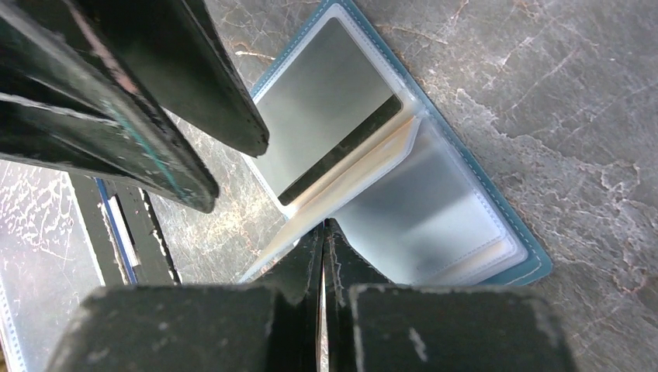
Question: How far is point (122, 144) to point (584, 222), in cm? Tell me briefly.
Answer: Going straight from point (122, 144) to point (584, 222) covers 16.0 centimetres.

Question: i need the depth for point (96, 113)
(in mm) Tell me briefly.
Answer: From the viewpoint of this photo, point (96, 113) is 93 millimetres away.

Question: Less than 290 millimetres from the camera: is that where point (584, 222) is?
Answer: Yes

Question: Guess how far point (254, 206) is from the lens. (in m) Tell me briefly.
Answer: The range from the camera to point (254, 206) is 0.215 metres.

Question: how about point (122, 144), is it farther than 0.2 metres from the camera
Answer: No

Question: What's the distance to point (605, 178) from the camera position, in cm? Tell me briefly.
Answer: Point (605, 178) sits 11.8 centimetres from the camera.

